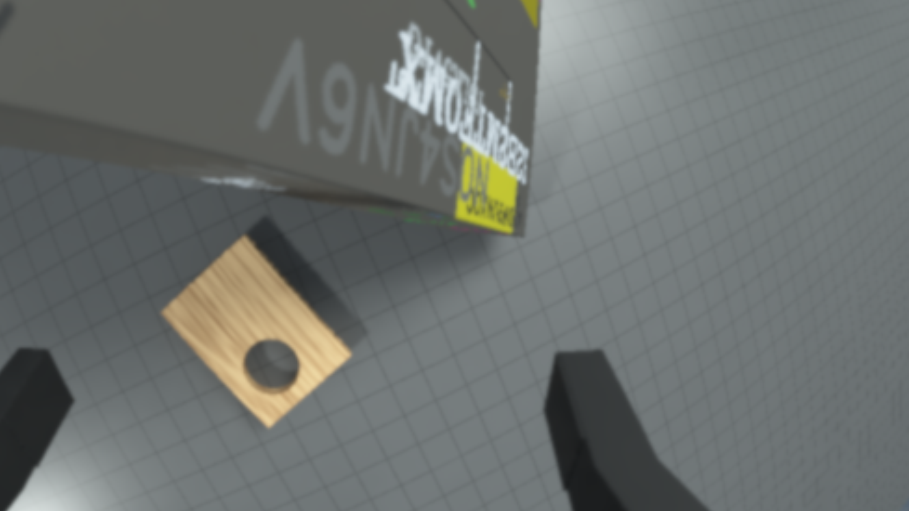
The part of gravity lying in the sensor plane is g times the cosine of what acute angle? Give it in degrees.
74
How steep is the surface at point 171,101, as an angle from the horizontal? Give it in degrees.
54
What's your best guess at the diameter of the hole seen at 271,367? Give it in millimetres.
22
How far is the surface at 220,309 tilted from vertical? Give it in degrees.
90
